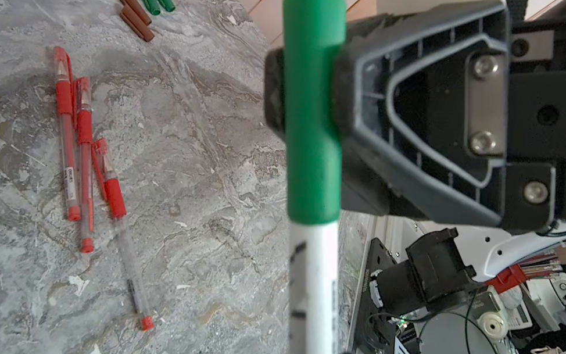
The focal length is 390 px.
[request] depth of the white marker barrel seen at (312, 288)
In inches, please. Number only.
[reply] 3.1
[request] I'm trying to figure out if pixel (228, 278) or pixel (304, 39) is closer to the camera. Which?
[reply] pixel (304, 39)
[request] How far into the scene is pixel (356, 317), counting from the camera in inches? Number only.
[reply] 20.2
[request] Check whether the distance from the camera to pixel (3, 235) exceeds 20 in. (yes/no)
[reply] no
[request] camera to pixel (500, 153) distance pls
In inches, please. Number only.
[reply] 4.6
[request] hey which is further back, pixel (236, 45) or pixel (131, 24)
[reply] pixel (236, 45)
